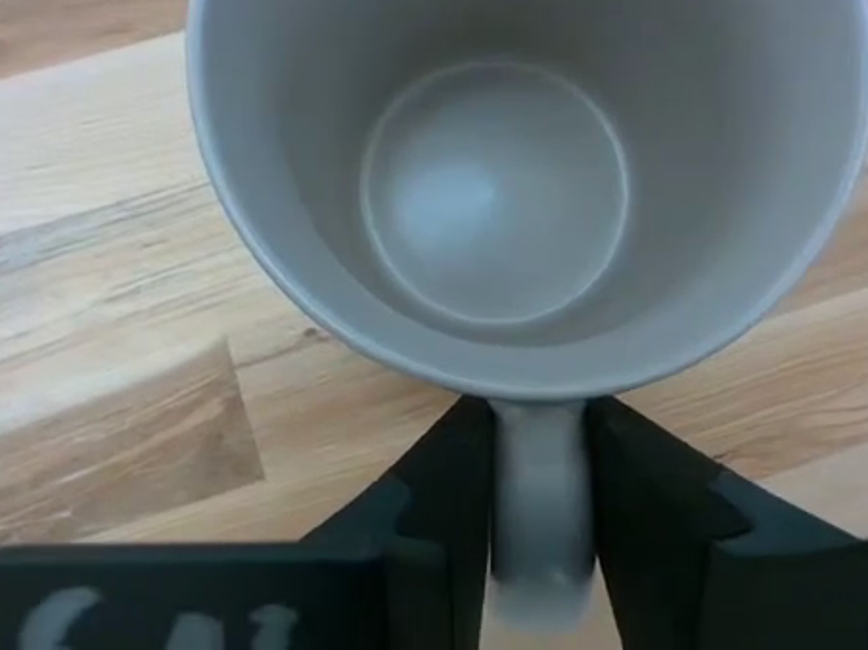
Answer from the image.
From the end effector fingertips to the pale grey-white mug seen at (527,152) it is 2.6 in.
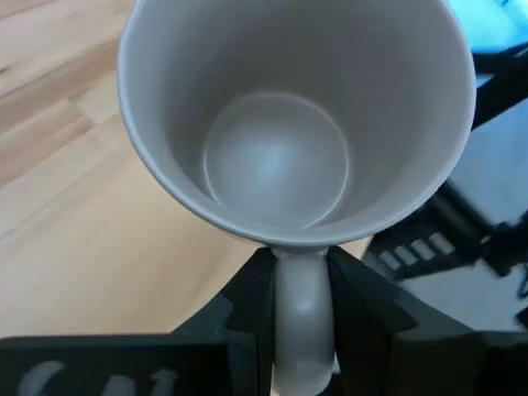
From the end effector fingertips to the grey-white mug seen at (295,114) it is 2.6 in.
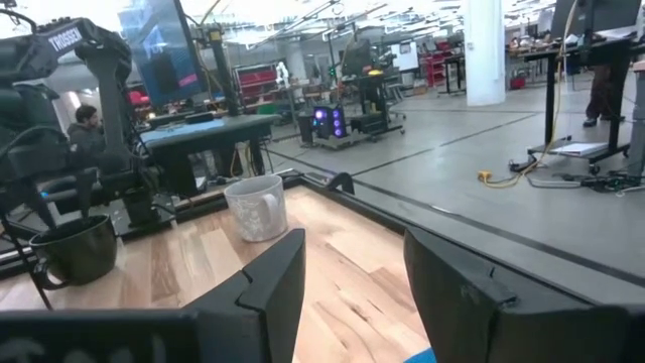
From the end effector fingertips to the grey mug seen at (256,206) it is 17.6 in.
